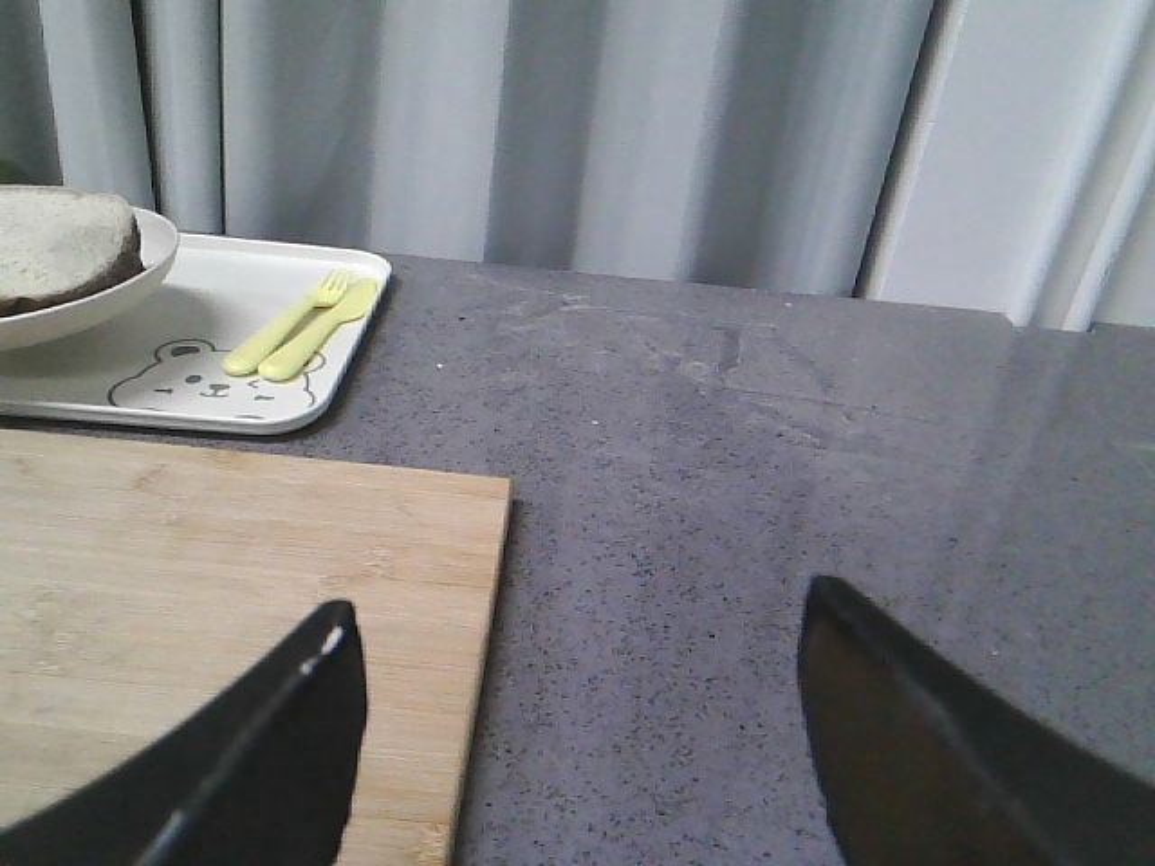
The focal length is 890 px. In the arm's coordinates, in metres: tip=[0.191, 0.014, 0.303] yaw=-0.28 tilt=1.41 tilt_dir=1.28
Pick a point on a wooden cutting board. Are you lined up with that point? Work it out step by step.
Wooden cutting board: pixel (201, 616)
Where the gripper would land if lowered vertically: below the picture
Offset right in the picture ~ -0.143 m
Offset up in the picture ~ 0.186 m
Picture right, in the arm's axes = (cos(yaw), sin(yaw)) = (cos(-0.28), sin(-0.28)) = (0.961, -0.276)
Picture up, in the arm's axes = (-sin(yaw), cos(yaw)) = (0.276, 0.961)
Move = offset right * picture right + offset up * picture up = -0.143 * (0.961, -0.276) + 0.186 * (0.276, 0.961) = (-0.086, 0.218) m
Target = tip + move = (0.191, 0.014) + (-0.086, 0.218) = (0.105, 0.232) m
Length of the move = sqrt((-0.086)**2 + 0.218**2) = 0.234 m
Lined up (within 0.02 m)? 0.234 >= 0.02, so no
